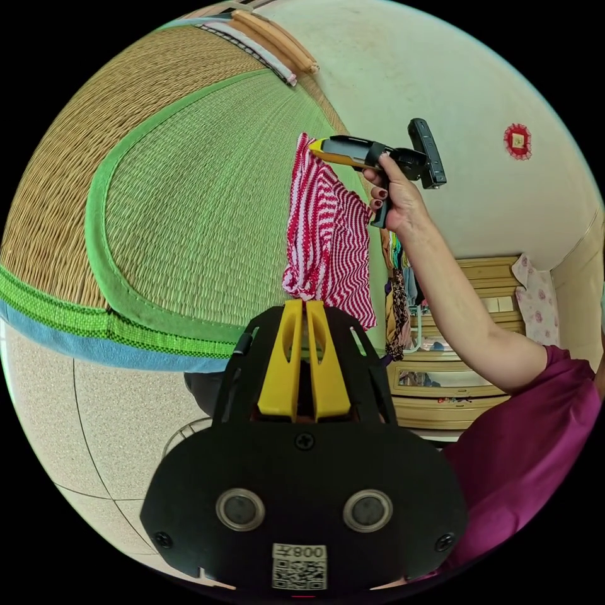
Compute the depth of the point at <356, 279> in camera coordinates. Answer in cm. 42.6
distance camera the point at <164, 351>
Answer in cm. 11.3
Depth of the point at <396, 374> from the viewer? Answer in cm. 205.3
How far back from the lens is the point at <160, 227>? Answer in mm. 107
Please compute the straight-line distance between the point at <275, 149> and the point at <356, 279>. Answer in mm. 336
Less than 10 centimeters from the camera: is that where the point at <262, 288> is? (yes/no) No
